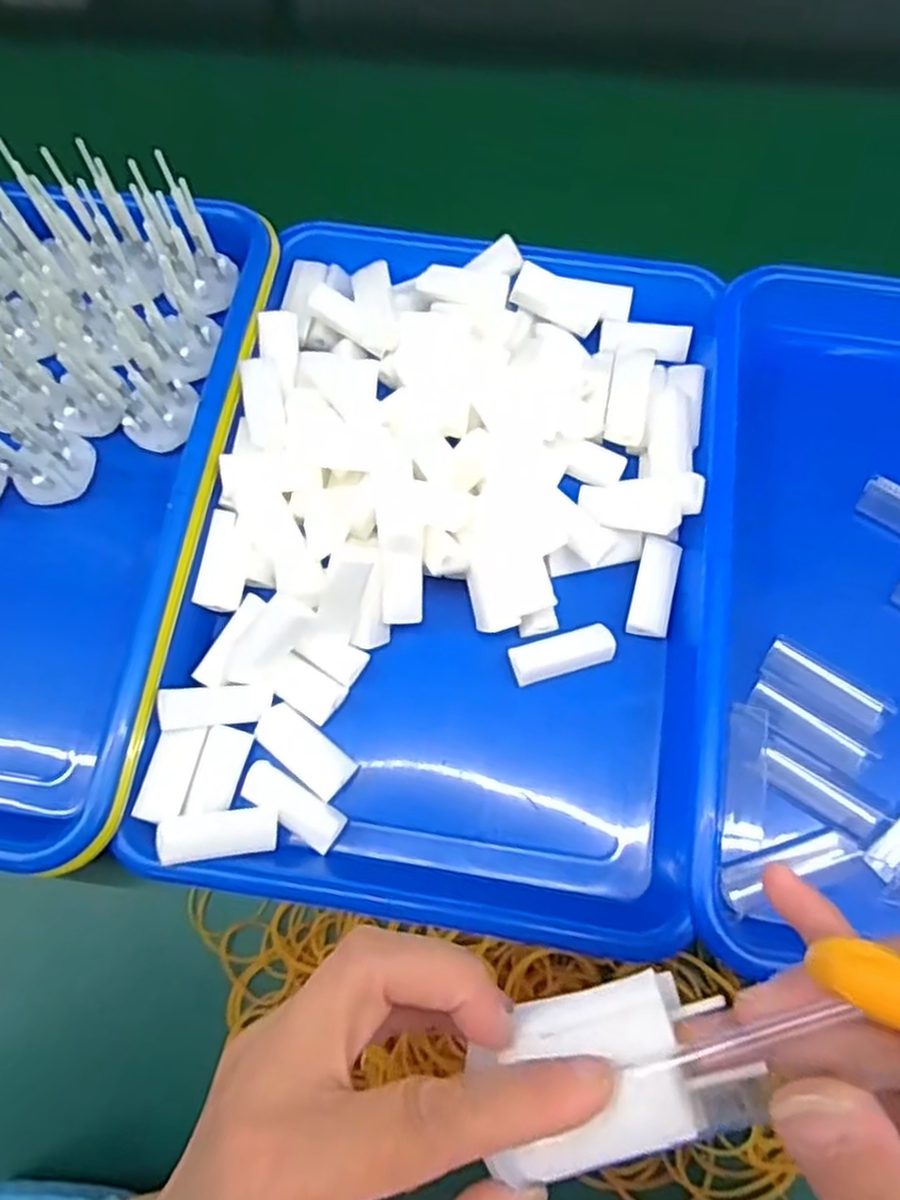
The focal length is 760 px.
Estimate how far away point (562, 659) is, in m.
0.339
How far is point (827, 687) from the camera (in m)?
0.338
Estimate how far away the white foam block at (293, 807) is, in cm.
32.4
